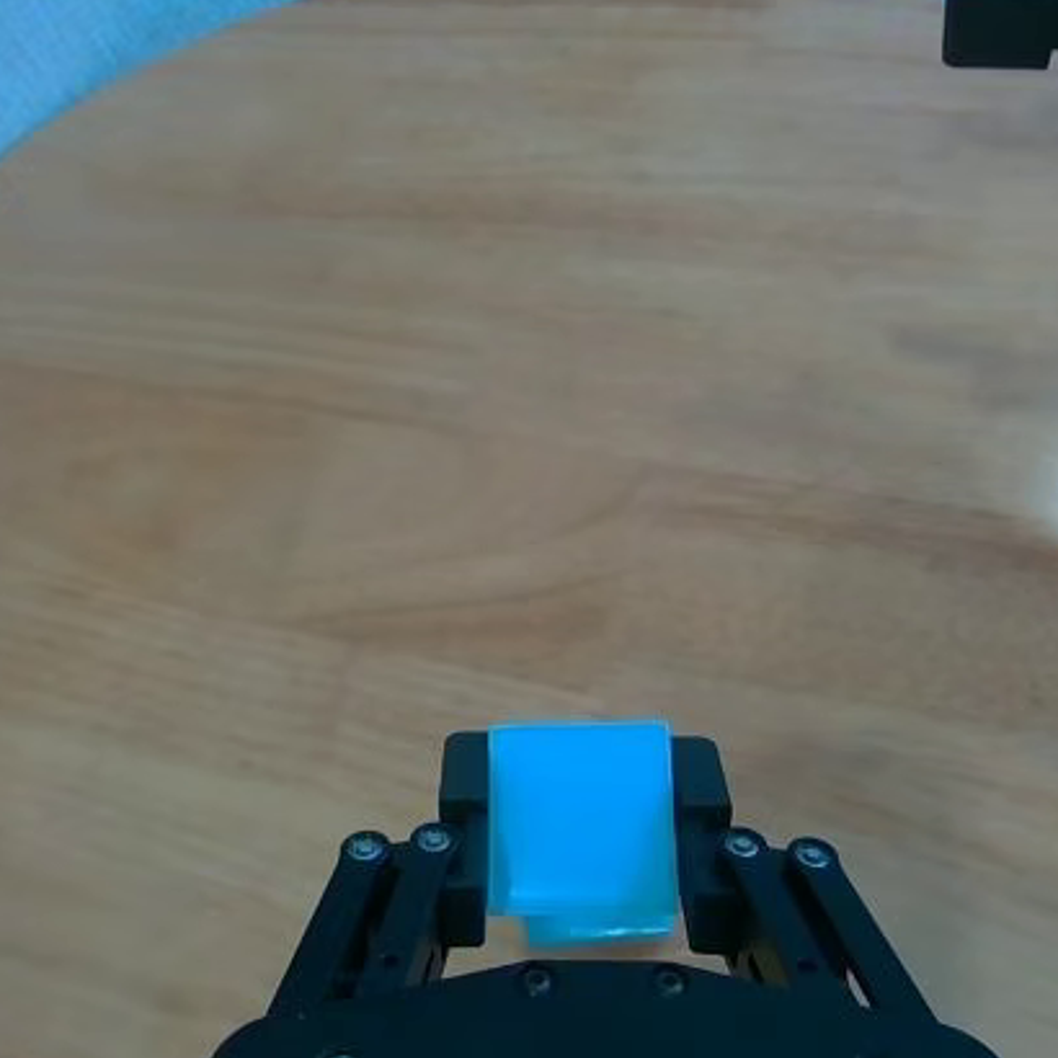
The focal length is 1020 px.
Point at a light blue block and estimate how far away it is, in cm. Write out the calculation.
Location: (584, 852)
Opposite edges: (584, 723), (584, 940)
Apparent size = 940 - 723 = 217 px
True size: about 3.3 cm
Depth = focal length * true size / apparent size = 1020 * 3.3 / 217 = 15.5 cm
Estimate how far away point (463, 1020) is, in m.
0.106
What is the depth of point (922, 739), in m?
0.266
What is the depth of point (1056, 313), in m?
0.309
